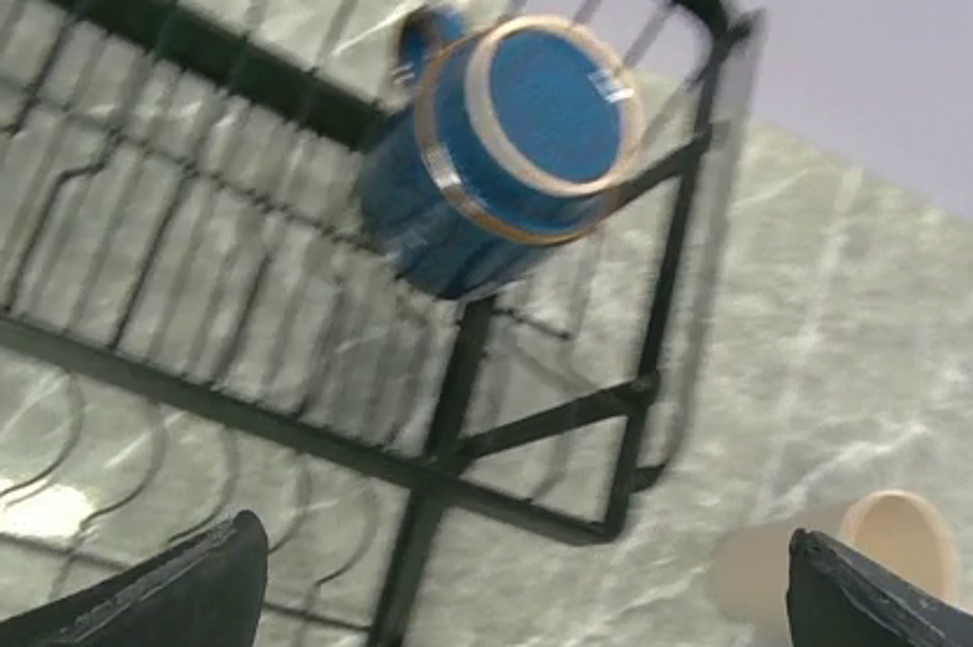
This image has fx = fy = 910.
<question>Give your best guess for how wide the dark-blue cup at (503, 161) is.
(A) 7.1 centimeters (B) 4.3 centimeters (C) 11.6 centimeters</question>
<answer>A</answer>
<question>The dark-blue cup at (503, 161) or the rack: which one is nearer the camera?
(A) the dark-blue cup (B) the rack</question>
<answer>A</answer>
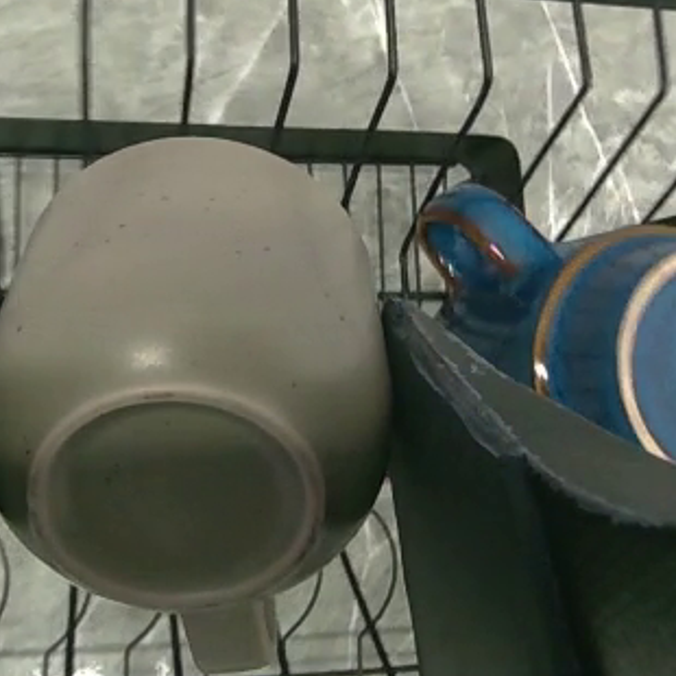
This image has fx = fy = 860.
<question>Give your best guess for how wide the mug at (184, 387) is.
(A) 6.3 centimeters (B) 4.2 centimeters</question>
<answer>A</answer>
